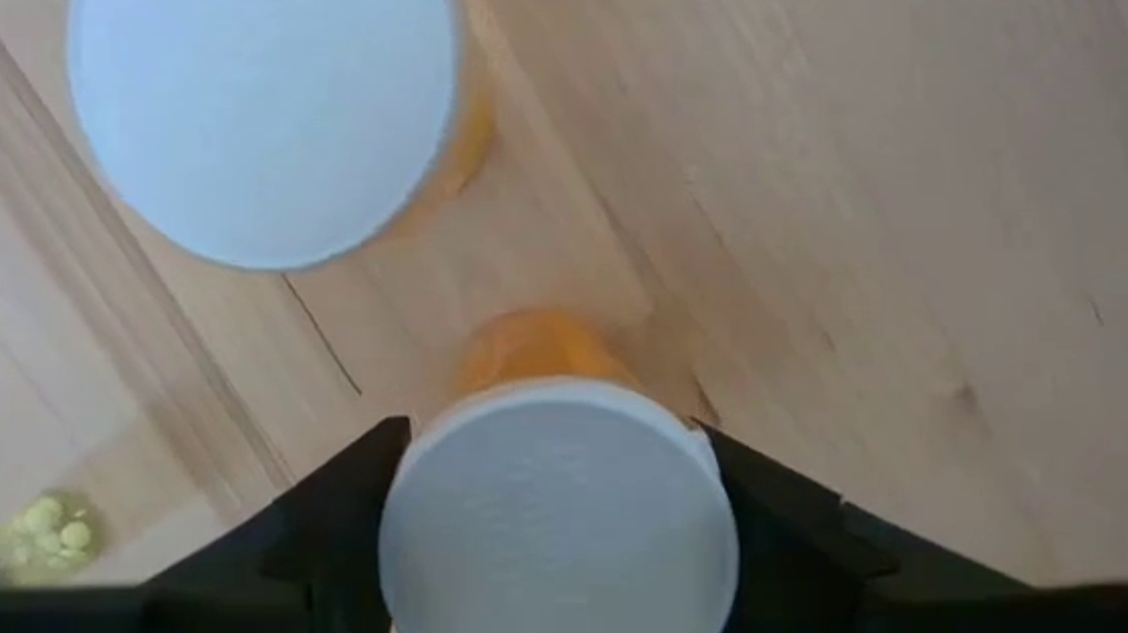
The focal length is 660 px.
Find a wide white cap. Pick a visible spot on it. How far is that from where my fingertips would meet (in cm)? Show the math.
Where the fingertips would meet: at (553, 446), depth ≈ 10.9 cm
Wide white cap: at (263, 81), depth ≈ 7.2 cm
Ahead = object depth - fingertip depth = 7.2 - 10.9 = -3.7 cm
Right of the fingertips ≈ -3.5 cm
Down from the fingertips ≈ -4.6 cm
Distance = sqrt(ahead^2 + right^2 + down^2) = sqrt((-3.7)^2 + (-3.5)^2 + (-4.6)^2) = 6.9 cm
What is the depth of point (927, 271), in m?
0.131
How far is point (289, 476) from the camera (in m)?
0.160
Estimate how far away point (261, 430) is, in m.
0.158
